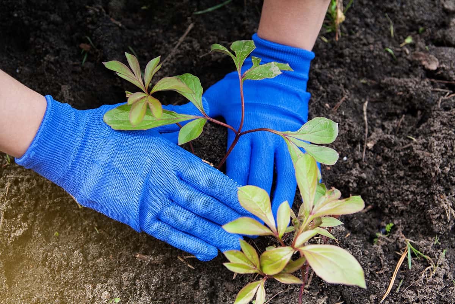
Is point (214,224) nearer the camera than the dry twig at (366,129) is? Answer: yes
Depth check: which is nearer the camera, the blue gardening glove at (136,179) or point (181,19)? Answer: Looks like the blue gardening glove at (136,179).
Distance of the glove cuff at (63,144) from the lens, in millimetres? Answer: The glove cuff at (63,144) sits about 507mm away.
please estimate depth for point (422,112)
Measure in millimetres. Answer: About 646mm.
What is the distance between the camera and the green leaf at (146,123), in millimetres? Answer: Somewhere near 488mm.
